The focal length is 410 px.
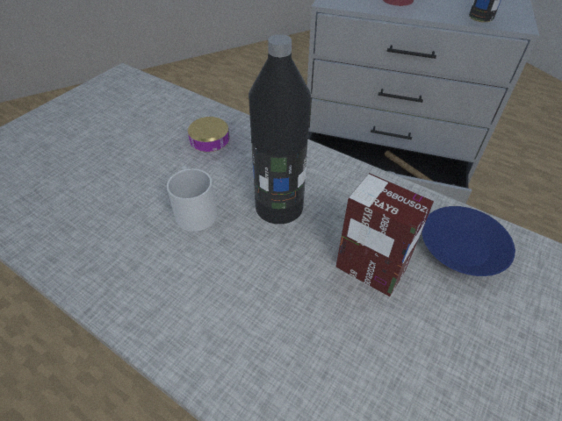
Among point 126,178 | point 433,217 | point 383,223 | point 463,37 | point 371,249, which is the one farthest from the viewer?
point 463,37

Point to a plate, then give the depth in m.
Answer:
[468,241], 0.694 m

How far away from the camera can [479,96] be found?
1351 millimetres

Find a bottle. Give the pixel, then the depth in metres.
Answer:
[279,134], 0.579 metres

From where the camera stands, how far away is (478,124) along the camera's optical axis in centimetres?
143.8

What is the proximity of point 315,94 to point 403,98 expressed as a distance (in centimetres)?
32.1

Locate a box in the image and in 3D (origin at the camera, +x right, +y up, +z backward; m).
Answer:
(381,232), at (0.134, -0.030, -0.547)

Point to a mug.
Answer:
[193,208]

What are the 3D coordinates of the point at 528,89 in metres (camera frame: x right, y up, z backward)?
(1.494, 0.730, -2.482)

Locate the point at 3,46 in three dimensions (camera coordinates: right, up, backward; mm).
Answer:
(-1483, 874, -2191)

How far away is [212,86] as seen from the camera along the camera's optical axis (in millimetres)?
2492

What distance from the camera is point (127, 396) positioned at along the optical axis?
127.7cm

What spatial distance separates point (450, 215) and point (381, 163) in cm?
106.5

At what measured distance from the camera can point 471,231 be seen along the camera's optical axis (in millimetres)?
708

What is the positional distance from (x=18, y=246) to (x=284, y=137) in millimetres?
484

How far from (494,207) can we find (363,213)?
5.028 feet

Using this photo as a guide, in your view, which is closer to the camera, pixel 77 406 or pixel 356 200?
pixel 356 200

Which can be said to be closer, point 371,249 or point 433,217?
point 371,249

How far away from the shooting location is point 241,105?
235.4cm

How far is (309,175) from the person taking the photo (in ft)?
2.65

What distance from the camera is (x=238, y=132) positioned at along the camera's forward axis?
2.960 ft
